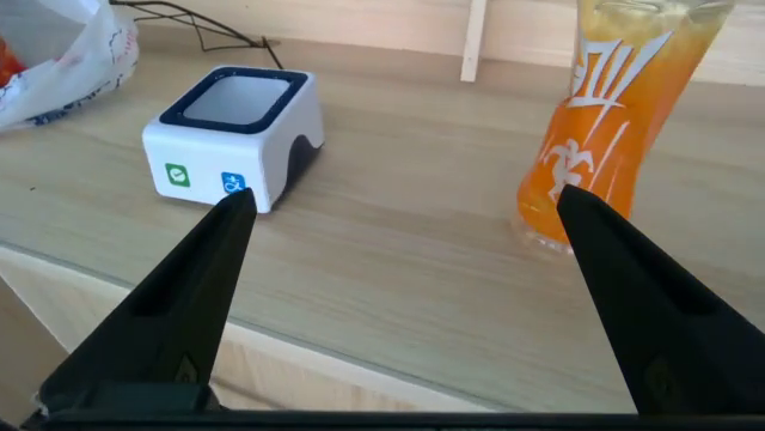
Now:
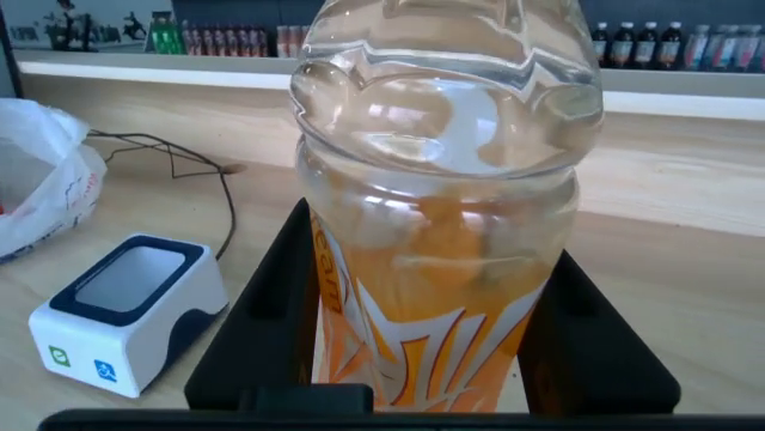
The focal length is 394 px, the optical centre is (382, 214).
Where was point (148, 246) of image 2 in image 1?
[241, 75]
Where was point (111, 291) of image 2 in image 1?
[219, 111]
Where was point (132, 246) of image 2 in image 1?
[220, 76]
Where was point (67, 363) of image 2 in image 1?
[186, 182]
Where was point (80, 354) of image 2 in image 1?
[204, 169]
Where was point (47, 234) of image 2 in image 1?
[93, 91]
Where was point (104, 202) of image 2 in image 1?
[137, 72]
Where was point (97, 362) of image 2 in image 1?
[225, 174]
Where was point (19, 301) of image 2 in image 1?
[92, 147]
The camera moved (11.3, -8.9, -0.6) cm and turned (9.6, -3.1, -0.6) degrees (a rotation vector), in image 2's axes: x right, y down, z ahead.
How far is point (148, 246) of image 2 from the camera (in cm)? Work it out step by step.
In image 1: (241, 75)
Lens distortion: small
With the camera's turn undone = (241, 75) rotated by (-9.6, 3.1, 0.6) degrees = (271, 146)
Parallax in x = 271 - 148 = 123 px
Pixels from centre = 271 - 382 = -111 px
Depth = (focal length * move right - pixels from centre * move ahead) / parallax = (394 * 11.3 - (-111) * (-0.6)) / 123 = (4452.2 - 66.6) / 123 = 4385.6 / 123 = 35.7 cm
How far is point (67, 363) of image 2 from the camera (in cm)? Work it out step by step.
In image 1: (186, 182)
Lens distortion: small
With the camera's turn undone = (186, 182) rotated by (-9.6, 3.1, 0.6) degrees = (212, 246)
Parallax in x = 212 - 67 = 145 px
Pixels from centre = 212 - 382 = -170 px
Depth = (focal length * move right - pixels from centre * move ahead) / parallax = (394 * 11.3 - (-170) * (-0.6)) / 145 = (4452.2 - 102) / 145 = 4350.2 / 145 = 30.0 cm
